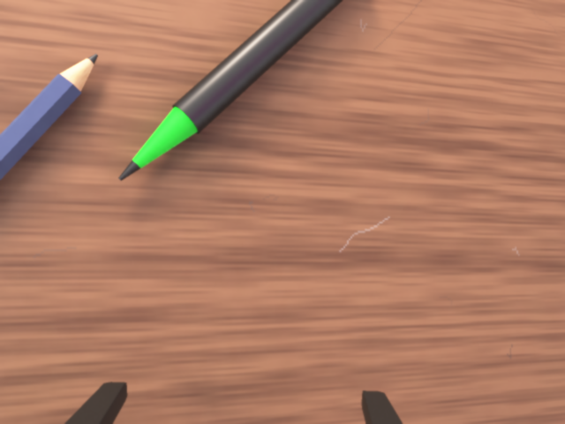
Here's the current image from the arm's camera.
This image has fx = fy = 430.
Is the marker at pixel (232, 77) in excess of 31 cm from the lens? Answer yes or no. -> No.
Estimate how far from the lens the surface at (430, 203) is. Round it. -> 17 cm.
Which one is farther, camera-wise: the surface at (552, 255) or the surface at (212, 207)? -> The surface at (552, 255).
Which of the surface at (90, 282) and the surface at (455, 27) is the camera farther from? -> The surface at (455, 27).
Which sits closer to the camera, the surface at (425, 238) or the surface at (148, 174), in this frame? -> The surface at (148, 174).
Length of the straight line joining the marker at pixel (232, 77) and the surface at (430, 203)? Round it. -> 9 cm.
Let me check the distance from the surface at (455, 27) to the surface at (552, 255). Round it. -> 10 cm.
